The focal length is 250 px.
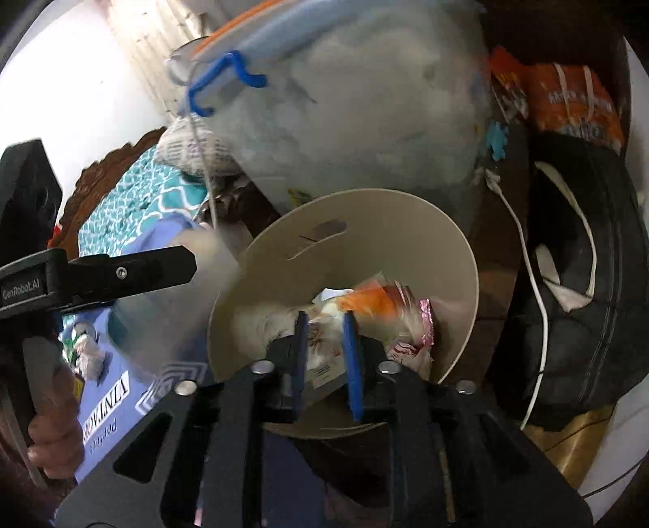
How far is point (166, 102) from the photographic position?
61.33 inches

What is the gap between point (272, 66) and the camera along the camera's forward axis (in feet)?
0.593

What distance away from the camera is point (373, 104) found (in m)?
0.188

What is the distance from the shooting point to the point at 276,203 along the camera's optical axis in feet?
1.553

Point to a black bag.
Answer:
(568, 284)

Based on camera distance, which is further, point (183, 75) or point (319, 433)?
point (183, 75)

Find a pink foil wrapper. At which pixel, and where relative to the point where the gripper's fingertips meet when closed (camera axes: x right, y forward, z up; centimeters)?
(426, 321), offset (6.6, 2.3, -0.3)

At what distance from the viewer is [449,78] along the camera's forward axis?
15.4 centimetres

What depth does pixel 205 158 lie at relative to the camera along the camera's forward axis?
0.452 meters

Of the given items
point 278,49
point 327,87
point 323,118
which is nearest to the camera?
point 278,49

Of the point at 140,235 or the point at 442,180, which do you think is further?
the point at 140,235

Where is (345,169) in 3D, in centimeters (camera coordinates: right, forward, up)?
(2.5, 27.7, 10.6)

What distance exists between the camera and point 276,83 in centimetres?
20.6

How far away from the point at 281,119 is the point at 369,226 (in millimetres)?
161

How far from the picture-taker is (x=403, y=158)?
8.97 inches

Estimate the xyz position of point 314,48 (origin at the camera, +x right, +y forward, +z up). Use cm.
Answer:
(-0.9, 15.4, 17.9)

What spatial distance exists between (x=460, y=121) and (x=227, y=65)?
0.237m

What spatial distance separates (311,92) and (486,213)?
376 mm

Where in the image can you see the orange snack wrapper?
[373,303]

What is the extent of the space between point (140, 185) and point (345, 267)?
194.9 centimetres
